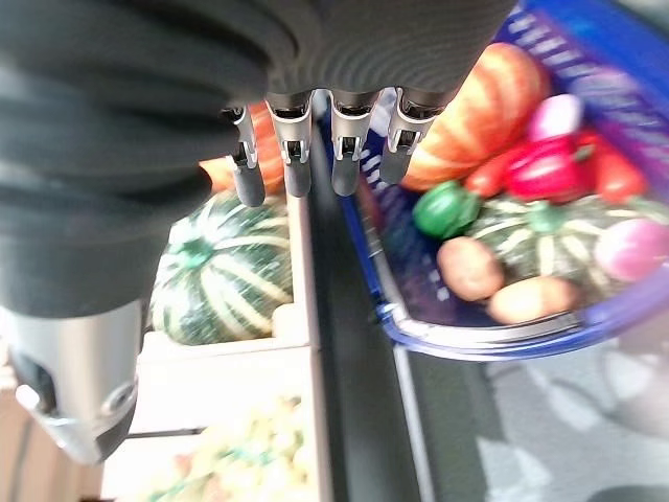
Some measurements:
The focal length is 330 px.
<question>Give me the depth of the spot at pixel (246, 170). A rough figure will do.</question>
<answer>14 centimeters</answer>
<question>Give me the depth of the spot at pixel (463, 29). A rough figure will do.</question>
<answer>7 centimeters</answer>
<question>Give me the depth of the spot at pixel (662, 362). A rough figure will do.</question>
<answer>47 centimeters</answer>
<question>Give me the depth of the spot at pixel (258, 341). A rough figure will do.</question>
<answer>33 centimeters</answer>
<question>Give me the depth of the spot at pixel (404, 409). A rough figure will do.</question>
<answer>69 centimeters</answer>
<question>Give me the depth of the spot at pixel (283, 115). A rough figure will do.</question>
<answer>12 centimeters</answer>
